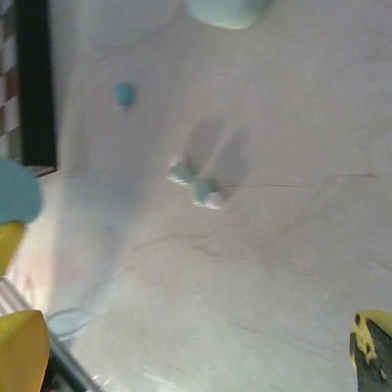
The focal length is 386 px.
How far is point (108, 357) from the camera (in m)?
0.40
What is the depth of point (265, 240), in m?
0.25
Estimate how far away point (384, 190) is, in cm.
19.8
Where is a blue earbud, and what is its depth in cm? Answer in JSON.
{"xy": [124, 94], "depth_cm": 35.8}
